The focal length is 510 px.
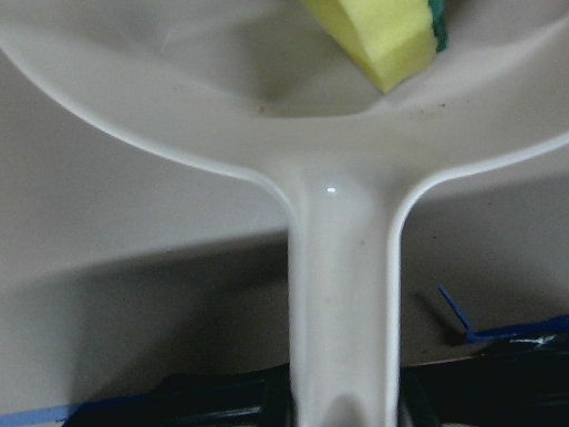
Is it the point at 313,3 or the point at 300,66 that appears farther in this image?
the point at 300,66

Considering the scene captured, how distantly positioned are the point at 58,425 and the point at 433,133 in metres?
0.253

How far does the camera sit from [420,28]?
0.164m

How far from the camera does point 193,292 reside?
247mm

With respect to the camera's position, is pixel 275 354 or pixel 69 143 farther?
pixel 275 354

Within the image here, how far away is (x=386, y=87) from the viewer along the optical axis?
0.184 meters

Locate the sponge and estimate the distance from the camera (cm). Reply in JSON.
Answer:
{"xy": [374, 9], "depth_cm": 15.1}

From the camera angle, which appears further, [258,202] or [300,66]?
[258,202]

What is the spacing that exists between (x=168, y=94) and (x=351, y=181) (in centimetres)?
8.2

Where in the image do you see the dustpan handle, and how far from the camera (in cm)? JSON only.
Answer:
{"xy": [342, 287], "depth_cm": 14.0}

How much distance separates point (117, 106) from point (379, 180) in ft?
0.275

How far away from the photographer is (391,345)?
0.142 meters

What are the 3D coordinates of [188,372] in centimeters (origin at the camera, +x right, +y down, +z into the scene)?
(-4.9, 8.2, 26.6)

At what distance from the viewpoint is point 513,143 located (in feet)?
0.491

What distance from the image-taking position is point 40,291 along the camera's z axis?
0.254m

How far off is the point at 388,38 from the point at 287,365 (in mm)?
159

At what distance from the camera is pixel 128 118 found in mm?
159

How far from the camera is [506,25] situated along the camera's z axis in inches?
7.24

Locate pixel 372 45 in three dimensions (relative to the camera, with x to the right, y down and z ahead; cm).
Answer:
(2.8, -5.3, 16.3)
